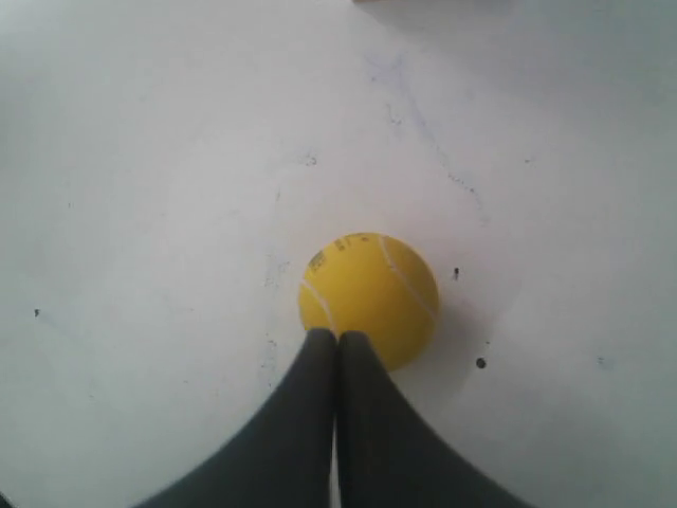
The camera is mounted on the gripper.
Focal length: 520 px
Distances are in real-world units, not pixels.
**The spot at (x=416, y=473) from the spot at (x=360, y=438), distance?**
0.4 inches

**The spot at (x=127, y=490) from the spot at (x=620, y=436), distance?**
8.8 inches

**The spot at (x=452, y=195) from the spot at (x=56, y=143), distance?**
8.8 inches

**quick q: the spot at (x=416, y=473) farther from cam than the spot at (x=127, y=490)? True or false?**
false

